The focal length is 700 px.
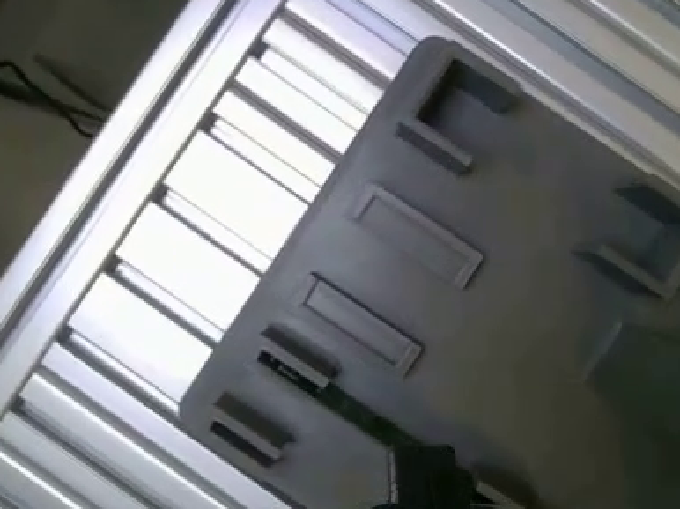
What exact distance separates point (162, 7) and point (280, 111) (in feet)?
3.110

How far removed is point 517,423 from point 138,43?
104.6 centimetres

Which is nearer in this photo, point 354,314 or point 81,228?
point 354,314

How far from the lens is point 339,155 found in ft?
1.034

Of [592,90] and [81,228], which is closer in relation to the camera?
[592,90]

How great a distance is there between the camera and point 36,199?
4.045 ft

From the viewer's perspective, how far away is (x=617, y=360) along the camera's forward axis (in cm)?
28.1

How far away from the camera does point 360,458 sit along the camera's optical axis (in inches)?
12.13

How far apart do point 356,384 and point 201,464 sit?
82 millimetres

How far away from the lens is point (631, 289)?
0.292m

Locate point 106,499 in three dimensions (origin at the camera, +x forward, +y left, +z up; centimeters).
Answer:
(32.5, 10.8, -11.4)

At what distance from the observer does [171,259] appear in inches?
12.64

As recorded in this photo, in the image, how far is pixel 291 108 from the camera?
1.037 feet

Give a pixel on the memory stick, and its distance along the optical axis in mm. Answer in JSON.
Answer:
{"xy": [326, 390], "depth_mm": 306}

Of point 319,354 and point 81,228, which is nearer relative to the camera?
point 319,354

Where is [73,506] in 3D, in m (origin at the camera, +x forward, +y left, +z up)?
(0.326, 0.124, -0.117)

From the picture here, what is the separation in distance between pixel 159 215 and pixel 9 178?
1049 millimetres

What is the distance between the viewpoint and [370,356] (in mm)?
298
